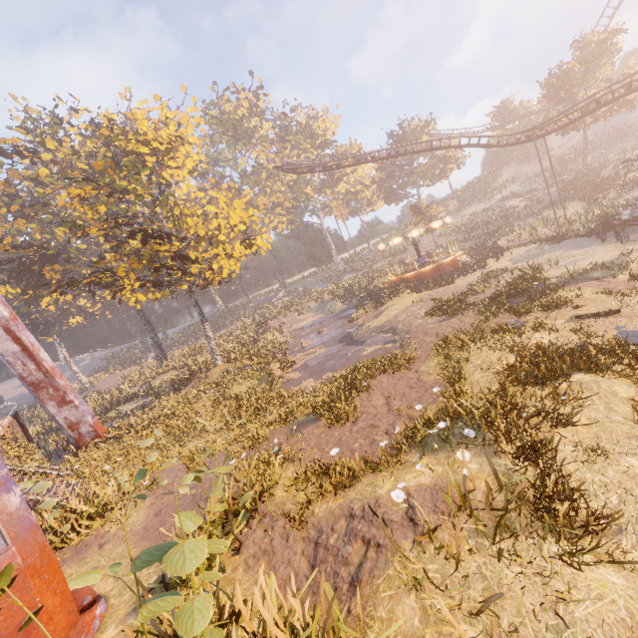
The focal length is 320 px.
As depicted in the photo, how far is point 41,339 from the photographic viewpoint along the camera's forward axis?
1891 inches

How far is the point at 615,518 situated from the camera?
14.8 ft

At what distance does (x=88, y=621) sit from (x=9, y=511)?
277 centimetres

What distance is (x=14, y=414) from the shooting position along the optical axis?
16.8 meters

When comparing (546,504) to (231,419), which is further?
(231,419)

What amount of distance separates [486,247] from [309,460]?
35.3 m

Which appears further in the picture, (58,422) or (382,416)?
(58,422)

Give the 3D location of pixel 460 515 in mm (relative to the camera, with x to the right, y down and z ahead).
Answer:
(2068, 2886, 4676)

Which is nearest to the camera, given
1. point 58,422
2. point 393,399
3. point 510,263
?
point 393,399

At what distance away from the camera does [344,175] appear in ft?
205

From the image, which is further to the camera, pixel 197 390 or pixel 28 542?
pixel 197 390

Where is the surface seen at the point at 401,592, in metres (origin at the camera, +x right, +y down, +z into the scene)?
(1.17, 3.88, 4.52)

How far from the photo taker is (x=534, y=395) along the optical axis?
7527 millimetres

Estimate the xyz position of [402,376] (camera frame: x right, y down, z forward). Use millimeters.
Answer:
(3231, 2225, 12383)

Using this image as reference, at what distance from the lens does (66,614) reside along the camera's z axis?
6383mm

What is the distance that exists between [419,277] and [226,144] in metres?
50.3

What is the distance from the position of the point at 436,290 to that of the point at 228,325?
4312 centimetres

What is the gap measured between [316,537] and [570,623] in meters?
4.05

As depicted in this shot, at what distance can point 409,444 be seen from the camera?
771cm

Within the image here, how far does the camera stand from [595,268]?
15273 millimetres

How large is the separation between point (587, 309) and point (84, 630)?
16.2m

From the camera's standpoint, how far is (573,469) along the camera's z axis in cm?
559

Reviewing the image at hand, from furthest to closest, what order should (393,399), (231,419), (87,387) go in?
1. (87,387)
2. (231,419)
3. (393,399)
